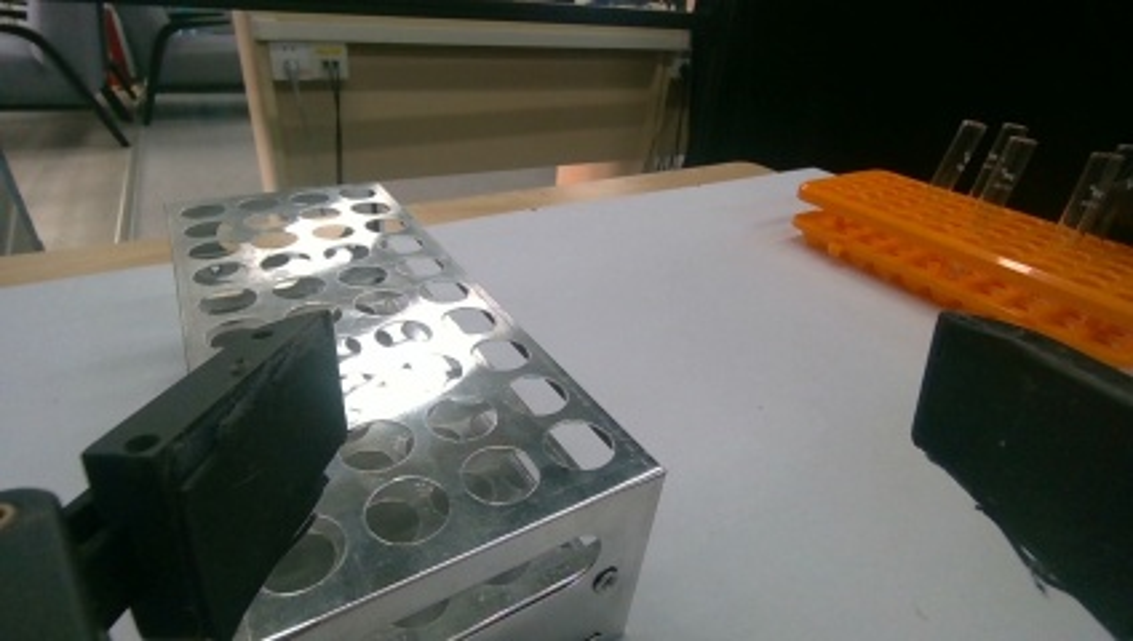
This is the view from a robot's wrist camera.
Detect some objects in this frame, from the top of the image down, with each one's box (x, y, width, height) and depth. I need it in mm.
1. gray chair: [0, 0, 128, 147]; 2619 mm
2. gray chair: [115, 5, 128, 121]; 3409 mm
3. wooden desk: [232, 11, 460, 179]; 1569 mm
4. white power outlet: [270, 43, 80, 37]; 1368 mm
5. glass test tube: [930, 120, 56, 70]; 398 mm
6. glass test tube: [975, 136, 62, 70]; 388 mm
7. glass test tube: [1058, 152, 67, 80]; 365 mm
8. wooden desk: [0, 163, 770, 123]; 394 mm
9. wooden desk: [0, 166, 1112, 475]; 315 mm
10. orange test tube rack: [794, 171, 339, 198]; 386 mm
11. metal test tube rack: [168, 184, 497, 457]; 142 mm

